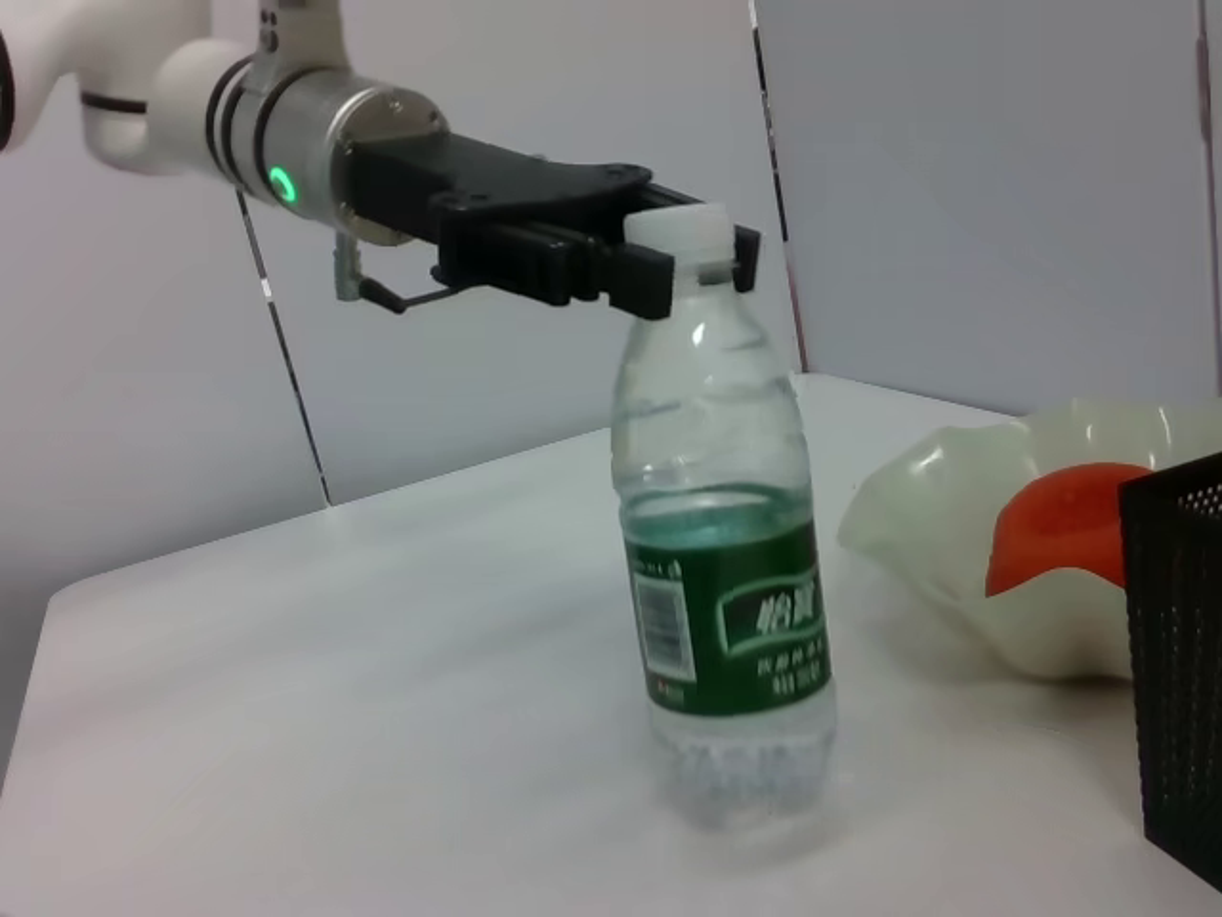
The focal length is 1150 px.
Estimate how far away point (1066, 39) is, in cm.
62.3
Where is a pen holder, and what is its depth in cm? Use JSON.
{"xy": [1169, 507], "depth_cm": 28.9}
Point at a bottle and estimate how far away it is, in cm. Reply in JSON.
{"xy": [711, 467], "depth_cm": 34.3}
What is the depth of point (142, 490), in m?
0.822
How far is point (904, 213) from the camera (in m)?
0.790
